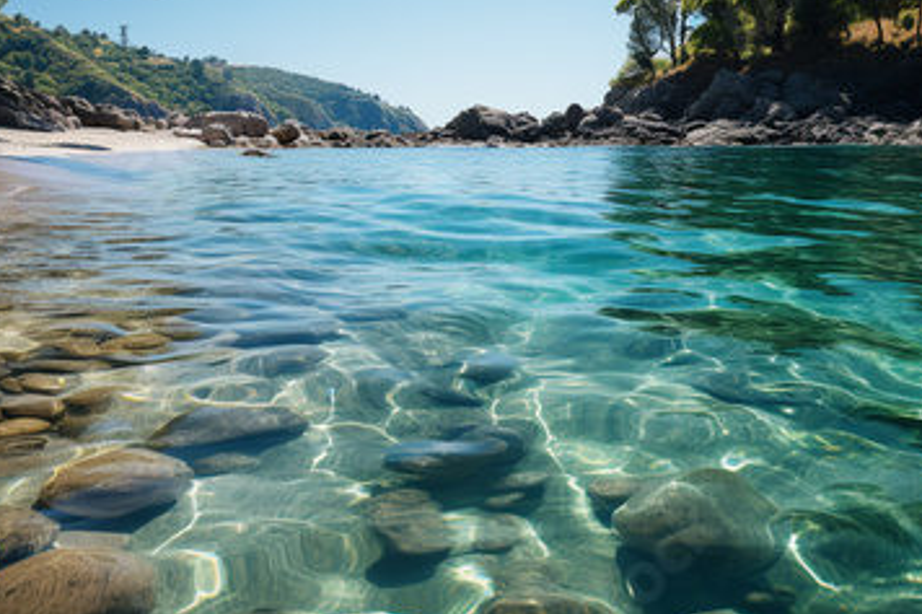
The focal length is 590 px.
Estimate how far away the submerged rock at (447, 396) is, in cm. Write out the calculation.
Edge pixels: (419, 390), (482, 405)
Physical span ~ 29.4 cm
Span in pixels = sqrt((482 - 419)**2 + (405 - 390)**2) = 65 px
Distance from the camera = focal length * physical span / span in pixels = 590 * 29.4 / 65 = 266.9 cm
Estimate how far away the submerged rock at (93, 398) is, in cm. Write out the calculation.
Edge pixels: (62, 403), (119, 393)
Physical span ~ 24.4 cm
Span in pixels = sqrt((119 - 62)**2 + (403 - 393)**2) = 58 px
Distance from the camera = focal length * physical span / span in pixels = 590 * 24.4 / 58 = 248.2 cm
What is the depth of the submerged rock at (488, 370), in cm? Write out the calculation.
Edge pixels: (458, 374), (518, 360)
Physical span ~ 31.2 cm
Span in pixels = sqrt((518 - 458)**2 + (374 - 360)**2) = 62 px
Distance from the camera = focal length * physical span / span in pixels = 590 * 31.2 / 62 = 296.9 cm
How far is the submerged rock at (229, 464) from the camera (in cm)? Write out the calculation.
Edge pixels: (192, 467), (260, 459)
Physical span ~ 24.4 cm
Span in pixels = sqrt((260 - 192)**2 + (467 - 459)**2) = 68 px
Distance from the camera = focal length * physical span / span in pixels = 590 * 24.4 / 68 = 211.7 cm
